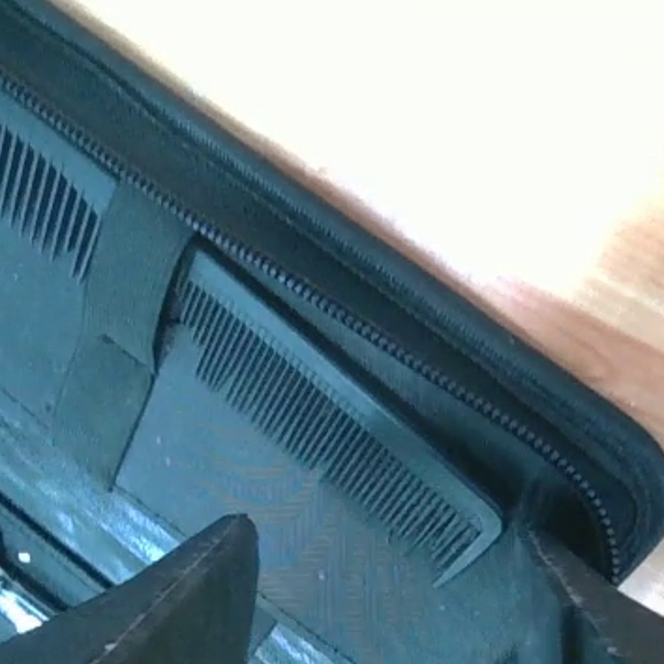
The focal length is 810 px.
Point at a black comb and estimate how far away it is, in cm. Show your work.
Position in the image: (302, 398)
Edges: (180, 288), (483, 552)
Apparent size = √((483 - 180)² + (552 - 288)²) = 402 px
Physical size ≈ 7.8 cm
Distance = focal length · physical size / apparent size = 810 · 7.8 / 402 = 15.7 cm
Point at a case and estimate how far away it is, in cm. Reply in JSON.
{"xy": [137, 351], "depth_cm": 16.6}
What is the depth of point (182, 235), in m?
0.148
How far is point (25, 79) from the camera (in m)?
0.148
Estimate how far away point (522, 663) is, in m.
0.144
